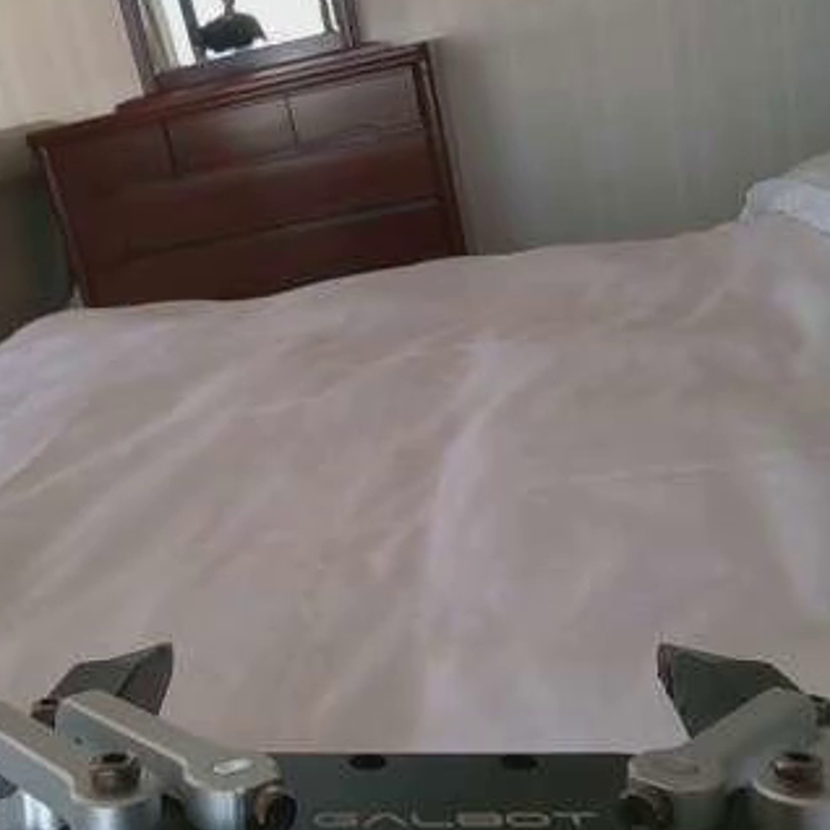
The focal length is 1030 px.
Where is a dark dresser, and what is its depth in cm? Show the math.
Pixel: (304, 173)
Opposite edges: (64, 221), (445, 143)
Span in pixels = √((445 - 64)² + (221 - 143)²) = 389 px
Real span ≈ 110.9 cm
Distance from the camera = focal length × real span / span in pixels = 1030 × 110.9 / 389 = 293.6 cm
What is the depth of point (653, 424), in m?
0.70
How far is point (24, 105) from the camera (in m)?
3.31
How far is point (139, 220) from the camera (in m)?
2.91
